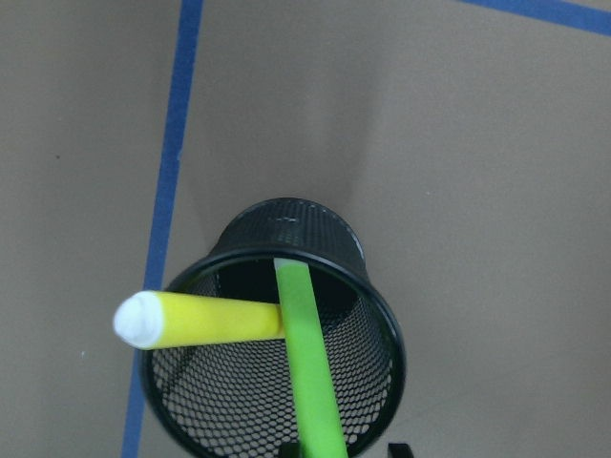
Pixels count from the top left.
Question: The spot at (417, 224) — depth?
Answer: 233 mm.

Question: Looking at this photo, what's the depth of the spot at (6, 17)?
Answer: 211 mm.

Question: How far is the spot at (409, 431) from me, looking through this camera?
Answer: 266 mm.

Question: Which object has the greater depth, the spot at (209, 379) or the spot at (30, 120)?
Answer: The spot at (30, 120).

Question: Between the spot at (192, 282) and the spot at (129, 213), what's closest to the camera?
Answer: The spot at (192, 282).

Question: Please determine how far apart the spot at (6, 17) and the spot at (30, 120) are.
Answer: 49 mm.

